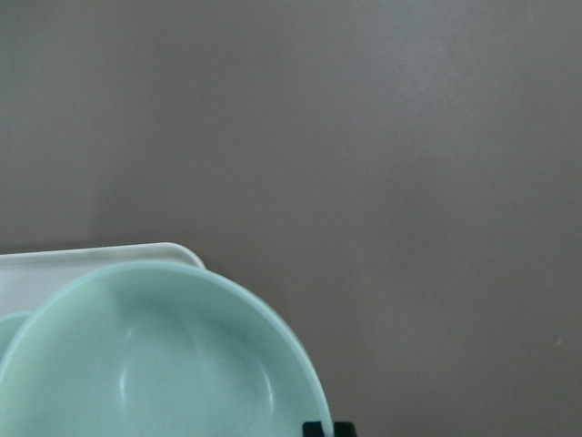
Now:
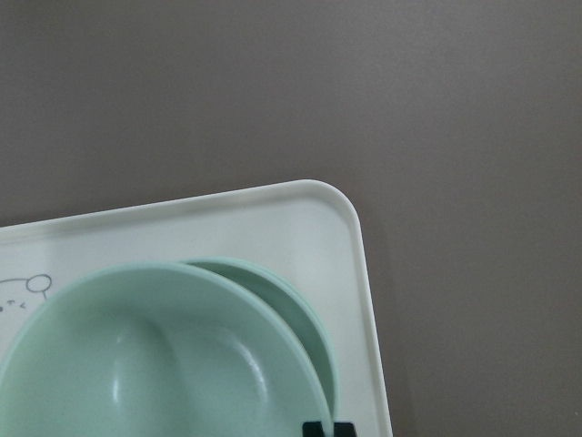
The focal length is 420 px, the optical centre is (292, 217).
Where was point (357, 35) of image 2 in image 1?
[230, 117]
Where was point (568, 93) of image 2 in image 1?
[404, 182]
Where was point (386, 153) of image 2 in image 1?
[243, 222]
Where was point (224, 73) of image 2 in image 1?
[118, 141]
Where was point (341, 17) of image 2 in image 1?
[219, 100]
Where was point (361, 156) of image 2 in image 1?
[222, 223]
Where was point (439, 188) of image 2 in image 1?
[284, 258]
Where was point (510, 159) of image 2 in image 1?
[347, 238]
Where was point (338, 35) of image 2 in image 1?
[215, 116]
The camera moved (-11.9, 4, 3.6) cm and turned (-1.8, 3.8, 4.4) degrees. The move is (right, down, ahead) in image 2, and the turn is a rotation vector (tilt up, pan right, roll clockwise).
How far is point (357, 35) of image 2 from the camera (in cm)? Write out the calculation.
In image 1: (230, 117)
Lens distortion: small
Without the rotation = (230, 117) rotated by (1.8, -3.8, -4.4) degrees = (192, 108)
Disparity in x = 192 − 357 = -165 px
Pixels from centre = 192 − 292 = -100 px
Depth = (focal length × move right − pixels from centre × move ahead) ÷ disparity = (420 × (-11.9) − (-100) × 3.6) ÷ (-165) = (-4998 − (-360)) ÷ (-165) = -4638 ÷ (-165) = 28.1 cm
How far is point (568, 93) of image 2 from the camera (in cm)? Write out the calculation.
In image 1: (404, 182)
Lens distortion: small
Without the rotation = (404, 182) rotated by (1.8, -3.8, -4.4) degrees = (372, 162)
Disparity in x = 372 − 568 = -196 px
Pixels from centre = 372 − 292 = 80 px
Depth = (focal length × move right − pixels from centre × move ahead) ÷ disparity = (420 × (-11.9) − 80 × 3.6) ÷ (-196) = (-4998 − 288) ÷ (-196) = -5286 ÷ (-196) = 27.0 cm
